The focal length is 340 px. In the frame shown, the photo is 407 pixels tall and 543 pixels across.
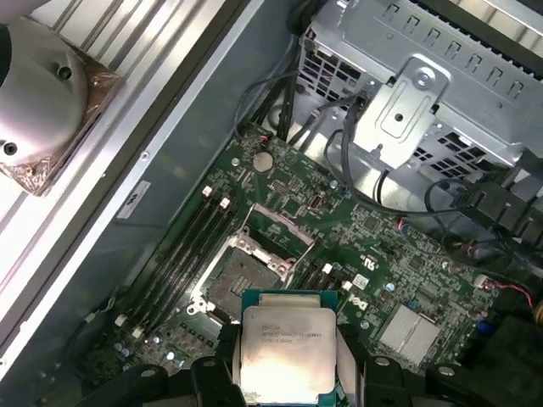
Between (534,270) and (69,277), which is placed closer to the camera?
(69,277)

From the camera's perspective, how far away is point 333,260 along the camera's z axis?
33.1cm

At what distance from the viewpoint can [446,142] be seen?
283 millimetres

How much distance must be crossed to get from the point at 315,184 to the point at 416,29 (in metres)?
0.156

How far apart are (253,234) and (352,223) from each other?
0.099 m

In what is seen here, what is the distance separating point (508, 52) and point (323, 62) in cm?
14.2

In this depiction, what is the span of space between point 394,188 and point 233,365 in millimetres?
277

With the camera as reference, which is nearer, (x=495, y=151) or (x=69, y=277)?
(x=69, y=277)

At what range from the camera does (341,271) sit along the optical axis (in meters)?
0.316

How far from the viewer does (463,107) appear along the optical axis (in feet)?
0.845

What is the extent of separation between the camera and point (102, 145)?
36.7cm

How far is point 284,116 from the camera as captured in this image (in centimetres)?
35.0

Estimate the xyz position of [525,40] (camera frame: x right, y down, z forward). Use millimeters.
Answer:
(266, -173, 346)

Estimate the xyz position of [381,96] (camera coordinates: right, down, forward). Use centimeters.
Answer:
(8.6, -8.5, 25.8)

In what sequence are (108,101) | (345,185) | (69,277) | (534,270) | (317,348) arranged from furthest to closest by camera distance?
1. (108,101)
2. (345,185)
3. (534,270)
4. (69,277)
5. (317,348)

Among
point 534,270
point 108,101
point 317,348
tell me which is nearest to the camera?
point 317,348

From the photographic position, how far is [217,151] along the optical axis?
1.091ft

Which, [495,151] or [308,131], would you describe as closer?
[495,151]

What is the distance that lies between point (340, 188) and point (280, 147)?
7.2 centimetres

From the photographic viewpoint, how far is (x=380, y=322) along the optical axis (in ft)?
1.072

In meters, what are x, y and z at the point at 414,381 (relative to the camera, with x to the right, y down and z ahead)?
(0.047, 0.056, 0.108)

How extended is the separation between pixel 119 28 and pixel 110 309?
304mm

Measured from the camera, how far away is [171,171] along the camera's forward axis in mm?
256
